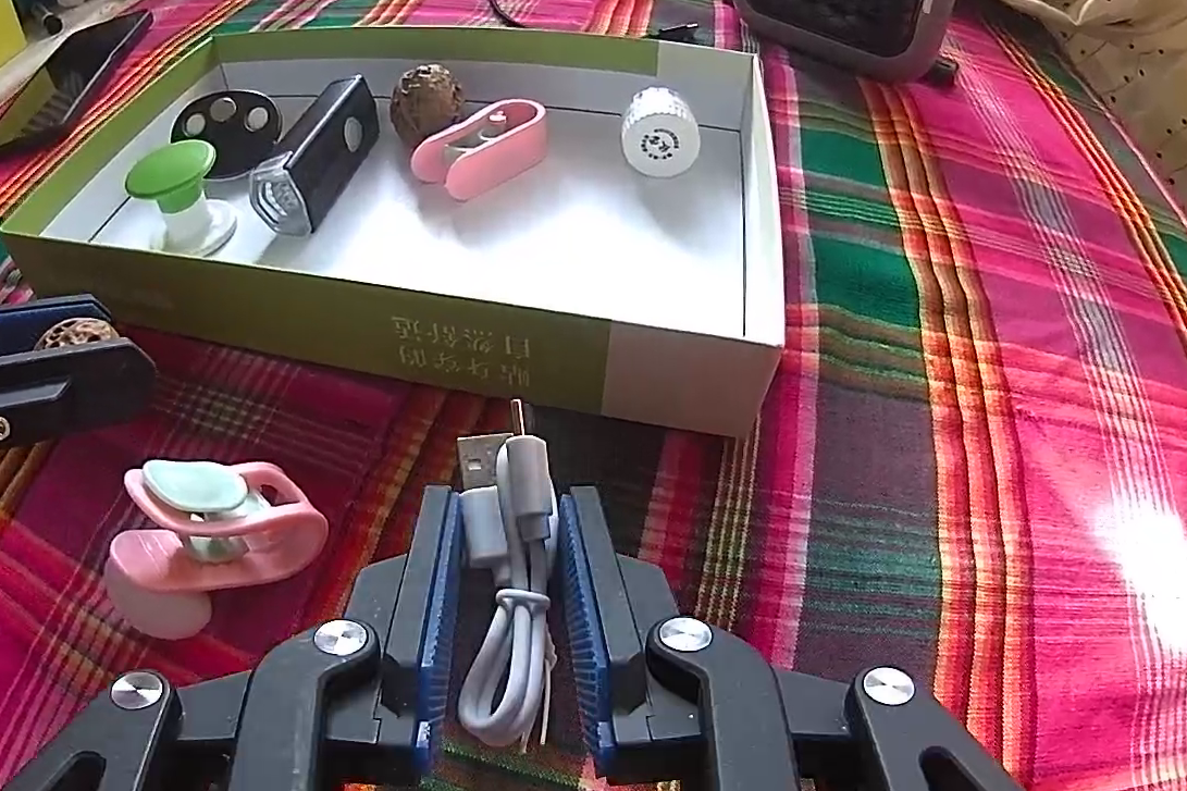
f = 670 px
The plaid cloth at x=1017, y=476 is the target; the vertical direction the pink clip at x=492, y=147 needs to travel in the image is down.
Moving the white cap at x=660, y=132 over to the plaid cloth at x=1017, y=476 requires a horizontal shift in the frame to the right.
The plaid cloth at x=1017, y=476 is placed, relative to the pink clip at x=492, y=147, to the right in this shot.
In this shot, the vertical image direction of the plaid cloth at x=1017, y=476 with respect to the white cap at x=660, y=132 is down.
